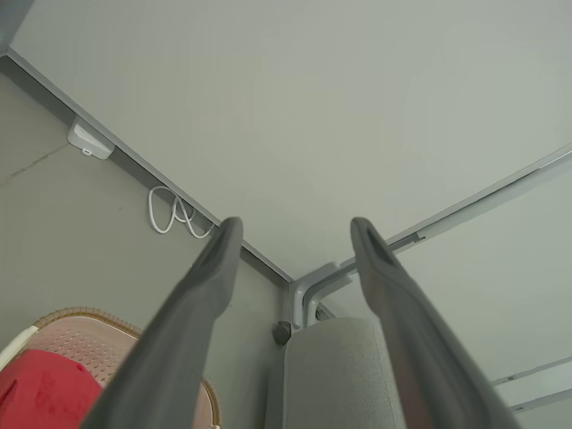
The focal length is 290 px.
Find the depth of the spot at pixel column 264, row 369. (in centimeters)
79.2
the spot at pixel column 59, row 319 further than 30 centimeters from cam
yes
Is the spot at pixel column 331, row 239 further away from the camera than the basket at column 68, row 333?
yes
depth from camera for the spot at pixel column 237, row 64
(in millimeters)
582
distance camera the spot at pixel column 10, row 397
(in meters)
0.329
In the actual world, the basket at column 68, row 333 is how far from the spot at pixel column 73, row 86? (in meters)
0.510
